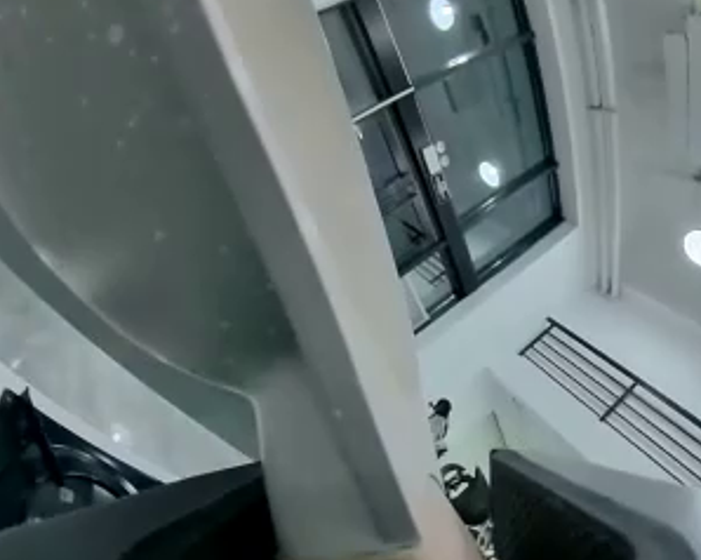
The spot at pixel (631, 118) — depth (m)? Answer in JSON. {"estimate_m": 3.43}
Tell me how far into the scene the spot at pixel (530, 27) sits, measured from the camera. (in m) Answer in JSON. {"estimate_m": 2.99}
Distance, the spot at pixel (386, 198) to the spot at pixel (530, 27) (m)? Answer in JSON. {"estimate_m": 2.47}
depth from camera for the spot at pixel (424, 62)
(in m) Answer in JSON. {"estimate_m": 2.89}
